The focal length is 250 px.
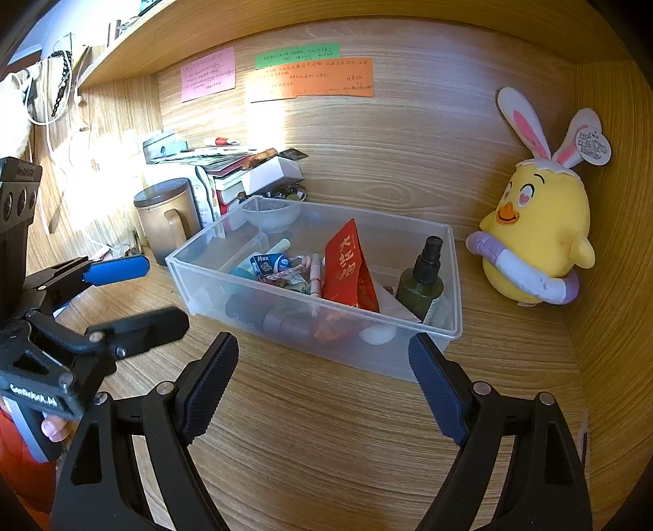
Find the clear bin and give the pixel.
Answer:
(286, 302)

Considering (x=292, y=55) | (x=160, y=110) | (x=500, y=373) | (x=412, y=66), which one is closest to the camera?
(x=500, y=373)

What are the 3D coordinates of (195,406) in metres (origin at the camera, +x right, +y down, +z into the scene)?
(-0.041, 0.043, 0.065)

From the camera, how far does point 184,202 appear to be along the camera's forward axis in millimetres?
299

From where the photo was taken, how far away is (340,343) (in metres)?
0.189

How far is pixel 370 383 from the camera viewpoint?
0.634 feet

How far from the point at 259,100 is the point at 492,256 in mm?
412

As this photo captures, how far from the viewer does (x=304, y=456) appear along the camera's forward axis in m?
0.145

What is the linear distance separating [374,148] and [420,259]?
0.729 feet

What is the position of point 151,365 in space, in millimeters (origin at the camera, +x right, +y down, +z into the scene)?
(-173, 95, 200)

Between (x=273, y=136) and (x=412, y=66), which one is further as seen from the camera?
(x=273, y=136)

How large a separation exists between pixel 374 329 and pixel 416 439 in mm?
95

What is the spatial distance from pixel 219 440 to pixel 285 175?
0.331 metres

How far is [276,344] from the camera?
0.229m

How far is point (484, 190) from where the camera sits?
306 millimetres

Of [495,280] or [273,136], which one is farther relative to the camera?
[273,136]

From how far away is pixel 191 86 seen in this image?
35.2 cm

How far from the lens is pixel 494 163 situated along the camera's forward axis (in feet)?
0.909

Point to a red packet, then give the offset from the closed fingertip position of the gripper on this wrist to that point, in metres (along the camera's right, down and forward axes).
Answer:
(351,266), offset (0.027, -0.042, 0.107)
